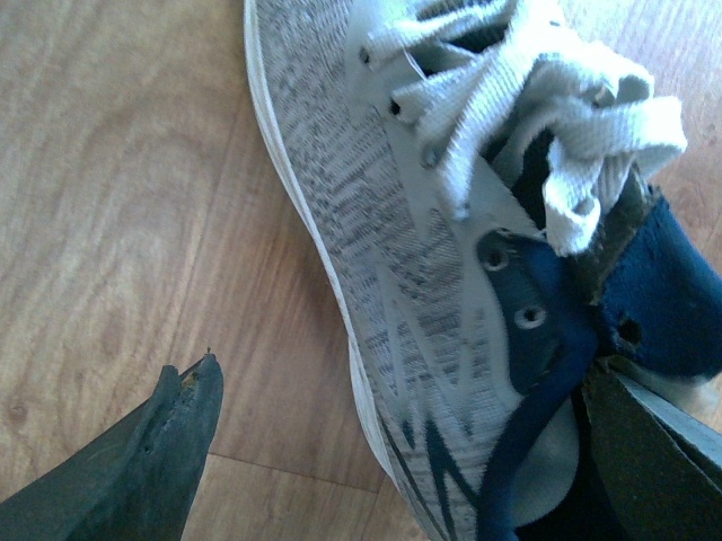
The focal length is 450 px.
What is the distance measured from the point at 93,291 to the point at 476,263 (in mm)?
152

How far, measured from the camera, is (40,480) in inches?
2.48

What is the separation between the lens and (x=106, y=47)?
0.523 ft

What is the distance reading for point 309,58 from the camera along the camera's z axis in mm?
126

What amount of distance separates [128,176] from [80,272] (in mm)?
42

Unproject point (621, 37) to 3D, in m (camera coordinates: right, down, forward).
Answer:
(0.107, -0.099, 0.183)

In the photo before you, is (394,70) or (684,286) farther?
(394,70)

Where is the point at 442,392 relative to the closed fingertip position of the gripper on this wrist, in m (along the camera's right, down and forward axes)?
(0.010, 0.006, 0.003)

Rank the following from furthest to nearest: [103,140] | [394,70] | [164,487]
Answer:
[103,140], [394,70], [164,487]

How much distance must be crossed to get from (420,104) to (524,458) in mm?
78

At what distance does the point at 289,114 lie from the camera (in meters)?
0.14

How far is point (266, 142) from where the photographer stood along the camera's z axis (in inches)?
6.40

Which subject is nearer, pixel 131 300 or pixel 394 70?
pixel 394 70

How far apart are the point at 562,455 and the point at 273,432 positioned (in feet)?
0.42

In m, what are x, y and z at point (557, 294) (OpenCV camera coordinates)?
(0.038, 0.003, 0.086)

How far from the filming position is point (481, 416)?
0.10 meters

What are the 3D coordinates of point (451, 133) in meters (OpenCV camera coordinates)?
(0.017, -0.028, 0.086)

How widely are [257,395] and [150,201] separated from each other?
8.9 centimetres

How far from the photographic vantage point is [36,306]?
17.2cm

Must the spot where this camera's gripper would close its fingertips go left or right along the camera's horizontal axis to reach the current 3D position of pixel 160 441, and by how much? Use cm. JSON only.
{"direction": "left", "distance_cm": 4.2}

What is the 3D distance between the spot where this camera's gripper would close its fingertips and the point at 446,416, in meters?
0.02

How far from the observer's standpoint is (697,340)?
0.08 metres

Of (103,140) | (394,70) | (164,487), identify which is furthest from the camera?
(103,140)

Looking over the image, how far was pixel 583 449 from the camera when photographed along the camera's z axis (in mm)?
101

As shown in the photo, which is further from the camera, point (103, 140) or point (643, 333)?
point (103, 140)

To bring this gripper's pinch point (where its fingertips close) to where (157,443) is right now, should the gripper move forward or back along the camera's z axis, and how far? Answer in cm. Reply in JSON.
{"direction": "back", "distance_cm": 2.9}

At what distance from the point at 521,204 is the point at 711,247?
0.18m
